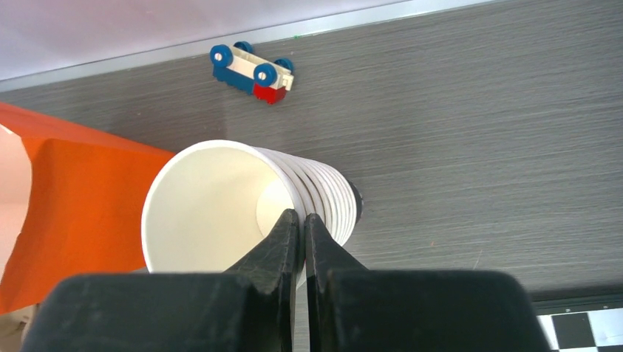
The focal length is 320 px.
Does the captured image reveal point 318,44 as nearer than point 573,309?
No

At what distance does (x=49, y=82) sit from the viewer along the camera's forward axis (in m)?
0.498

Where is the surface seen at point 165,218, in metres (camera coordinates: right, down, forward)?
(-0.076, 0.022, 0.165)

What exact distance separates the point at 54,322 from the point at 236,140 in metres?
0.422

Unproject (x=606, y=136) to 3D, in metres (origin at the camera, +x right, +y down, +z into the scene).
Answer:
(0.340, -0.045, 0.369)

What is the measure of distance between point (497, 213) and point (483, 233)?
0.029 m

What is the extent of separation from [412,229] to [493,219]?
0.312 ft

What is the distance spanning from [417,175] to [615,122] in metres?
0.227

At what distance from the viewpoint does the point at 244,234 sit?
0.212 meters

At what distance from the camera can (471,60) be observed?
400 mm

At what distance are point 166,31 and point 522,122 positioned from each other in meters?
0.483

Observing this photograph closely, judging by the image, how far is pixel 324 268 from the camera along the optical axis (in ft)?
0.267

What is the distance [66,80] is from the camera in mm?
493

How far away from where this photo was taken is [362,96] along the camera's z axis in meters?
0.418

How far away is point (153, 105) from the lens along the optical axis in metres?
0.465

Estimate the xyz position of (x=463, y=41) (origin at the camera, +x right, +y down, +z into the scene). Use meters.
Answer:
(0.192, -0.169, 0.403)

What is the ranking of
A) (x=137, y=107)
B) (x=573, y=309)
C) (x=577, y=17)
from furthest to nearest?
(x=137, y=107)
(x=577, y=17)
(x=573, y=309)

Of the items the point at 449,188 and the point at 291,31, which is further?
the point at 291,31

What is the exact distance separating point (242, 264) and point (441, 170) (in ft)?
1.178

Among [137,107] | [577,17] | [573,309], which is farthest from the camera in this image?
[137,107]

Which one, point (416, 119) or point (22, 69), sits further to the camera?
point (22, 69)

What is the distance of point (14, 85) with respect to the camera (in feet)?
1.665

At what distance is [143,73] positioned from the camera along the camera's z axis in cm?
47.1
